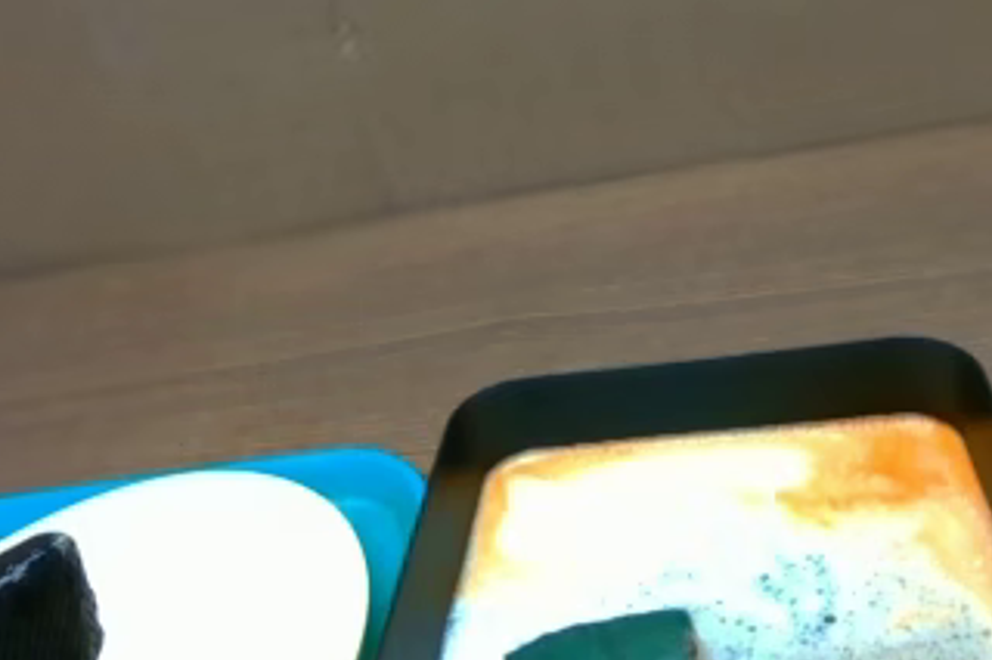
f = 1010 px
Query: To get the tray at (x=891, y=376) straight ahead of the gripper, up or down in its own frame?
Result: Down
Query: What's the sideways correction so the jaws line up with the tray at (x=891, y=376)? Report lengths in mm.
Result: Right: 121 mm
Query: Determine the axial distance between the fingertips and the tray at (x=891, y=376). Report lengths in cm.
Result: 25.3 cm
